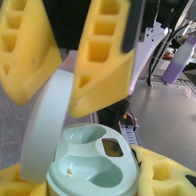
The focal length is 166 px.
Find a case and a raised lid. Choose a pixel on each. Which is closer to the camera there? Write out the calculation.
Case: pixel (95, 162), depth ≈ 7.5 cm
Raised lid: pixel (47, 120), depth ≈ 5.1 cm
Comparison: 5.1 < 7.5
Closer to the camera: raised lid
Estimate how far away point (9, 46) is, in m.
0.093
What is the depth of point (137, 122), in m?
0.599
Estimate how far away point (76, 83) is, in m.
0.073
